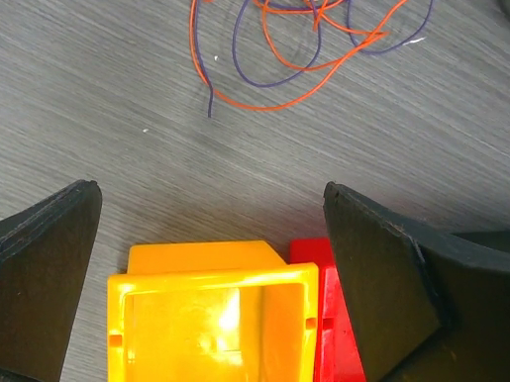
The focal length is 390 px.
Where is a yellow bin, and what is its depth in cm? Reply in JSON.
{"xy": [220, 312], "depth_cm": 29.3}
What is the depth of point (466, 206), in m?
0.33
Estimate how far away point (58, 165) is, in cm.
26.8
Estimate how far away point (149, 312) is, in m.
0.28
